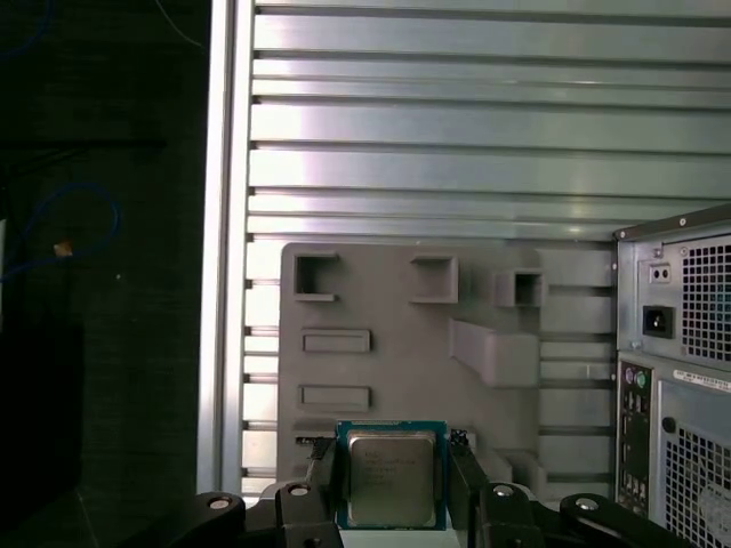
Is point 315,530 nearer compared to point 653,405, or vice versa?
point 315,530

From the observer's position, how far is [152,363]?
1216mm

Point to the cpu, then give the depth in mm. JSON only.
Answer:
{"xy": [391, 485], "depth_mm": 149}

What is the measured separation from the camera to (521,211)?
38.8 cm

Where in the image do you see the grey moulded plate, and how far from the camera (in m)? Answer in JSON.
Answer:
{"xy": [400, 344], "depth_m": 0.377}

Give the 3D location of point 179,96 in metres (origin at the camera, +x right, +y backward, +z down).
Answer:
(-0.514, -1.239, -0.506)

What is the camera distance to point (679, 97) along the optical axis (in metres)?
0.391

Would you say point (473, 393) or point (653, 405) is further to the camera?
point (473, 393)

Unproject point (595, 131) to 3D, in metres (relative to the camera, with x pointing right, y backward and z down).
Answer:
(0.200, -0.390, -0.129)

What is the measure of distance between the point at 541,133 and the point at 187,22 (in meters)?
1.229

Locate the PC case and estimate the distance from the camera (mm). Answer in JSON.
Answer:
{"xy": [685, 378], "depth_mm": 293}

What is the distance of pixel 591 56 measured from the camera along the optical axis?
0.391 meters

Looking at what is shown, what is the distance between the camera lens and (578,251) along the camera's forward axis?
1.270 ft

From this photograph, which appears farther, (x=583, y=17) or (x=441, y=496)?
(x=583, y=17)

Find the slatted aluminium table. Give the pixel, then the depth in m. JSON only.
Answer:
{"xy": [457, 137], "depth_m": 0.389}

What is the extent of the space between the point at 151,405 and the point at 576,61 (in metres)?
1.241

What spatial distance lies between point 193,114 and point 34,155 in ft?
1.440

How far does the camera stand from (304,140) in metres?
0.390

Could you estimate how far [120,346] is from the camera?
3.993 feet

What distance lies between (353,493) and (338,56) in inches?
14.15

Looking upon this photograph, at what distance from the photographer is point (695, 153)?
1.280ft
